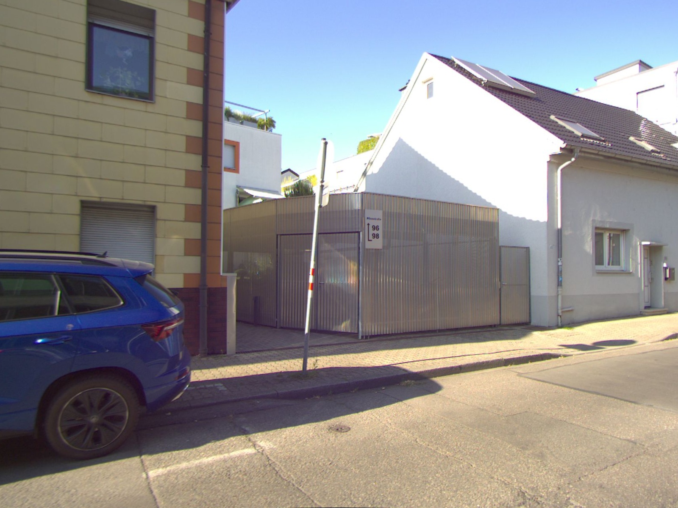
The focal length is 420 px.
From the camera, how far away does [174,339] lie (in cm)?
385

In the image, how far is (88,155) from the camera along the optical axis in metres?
6.15

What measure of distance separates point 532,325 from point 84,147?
11040mm

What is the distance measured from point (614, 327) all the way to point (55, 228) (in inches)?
494

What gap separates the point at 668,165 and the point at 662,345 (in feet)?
22.5

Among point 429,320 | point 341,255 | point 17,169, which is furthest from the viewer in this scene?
point 429,320

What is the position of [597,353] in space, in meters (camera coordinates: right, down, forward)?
(5.24, 1.94, 8.42)

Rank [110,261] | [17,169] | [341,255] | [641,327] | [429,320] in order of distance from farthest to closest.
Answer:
[641,327] > [429,320] > [341,255] > [110,261] > [17,169]

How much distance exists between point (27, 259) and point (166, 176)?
7.17 feet

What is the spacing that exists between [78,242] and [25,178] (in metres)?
1.07

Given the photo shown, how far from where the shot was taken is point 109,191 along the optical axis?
6.26m

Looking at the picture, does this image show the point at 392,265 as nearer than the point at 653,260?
Yes

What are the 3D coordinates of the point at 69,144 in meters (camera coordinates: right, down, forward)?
(-3.89, -1.51, 6.04)

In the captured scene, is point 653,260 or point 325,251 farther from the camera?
point 653,260

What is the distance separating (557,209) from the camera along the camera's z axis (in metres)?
11.3

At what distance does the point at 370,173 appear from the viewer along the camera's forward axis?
17356 mm

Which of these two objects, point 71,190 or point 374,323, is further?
point 374,323

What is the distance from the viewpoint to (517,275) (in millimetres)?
11536

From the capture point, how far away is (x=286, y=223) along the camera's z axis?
378 inches

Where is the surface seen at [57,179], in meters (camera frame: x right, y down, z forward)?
(-4.00, -1.02, 5.95)

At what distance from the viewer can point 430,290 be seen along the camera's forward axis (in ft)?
31.7

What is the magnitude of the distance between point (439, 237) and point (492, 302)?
243 centimetres

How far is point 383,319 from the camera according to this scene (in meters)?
9.03
